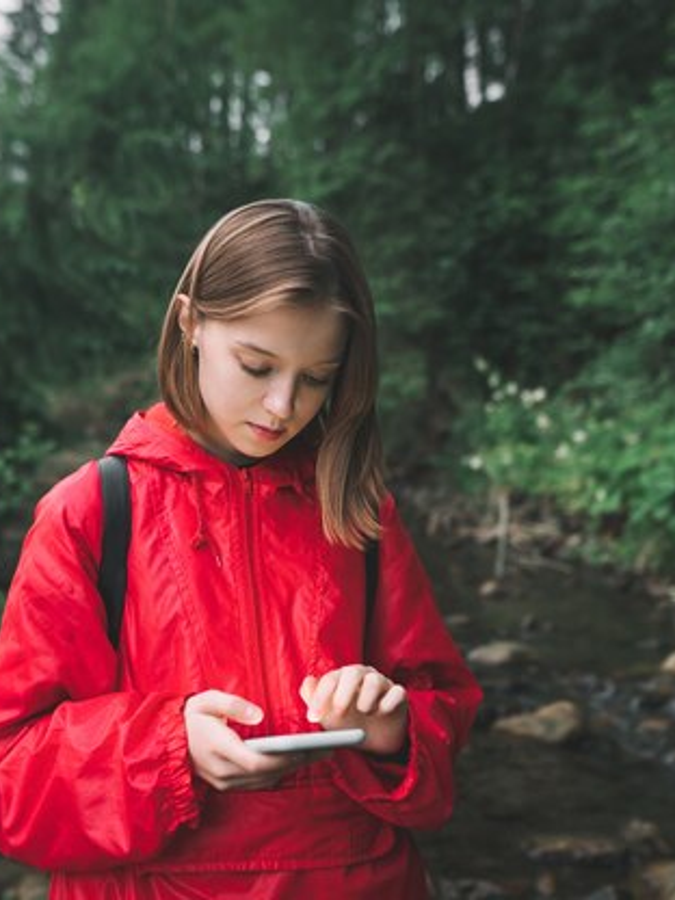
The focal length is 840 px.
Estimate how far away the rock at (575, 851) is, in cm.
314.8
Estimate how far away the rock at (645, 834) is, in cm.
318.2
